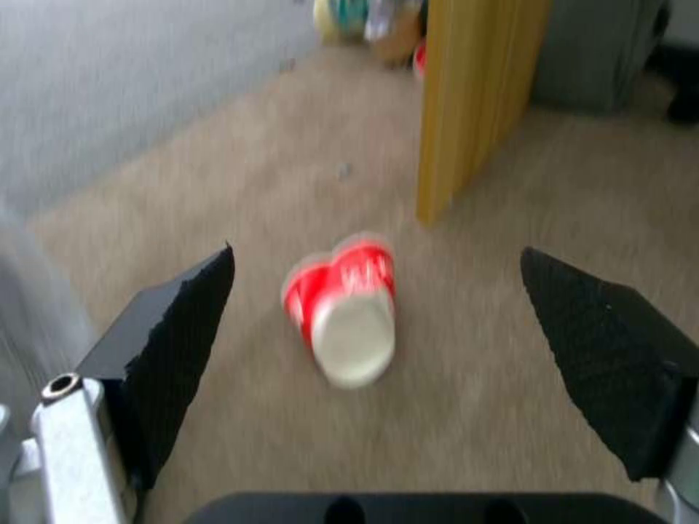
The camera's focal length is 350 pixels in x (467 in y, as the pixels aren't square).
[request] Say the depth of the cup near (346, 321). In millimetres, please. Return JSON.
[reply] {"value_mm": 367}
[request] Say the depth of pixel (204, 401). In millimetres, please. Return JSON.
[reply] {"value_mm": 399}
[request] Say the depth of pixel (173, 25). In millimetres, please. Return JSON.
[reply] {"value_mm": 1231}
[request] Say the depth of pixel (621, 96). In millimetres, please. Return JSON.
[reply] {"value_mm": 661}
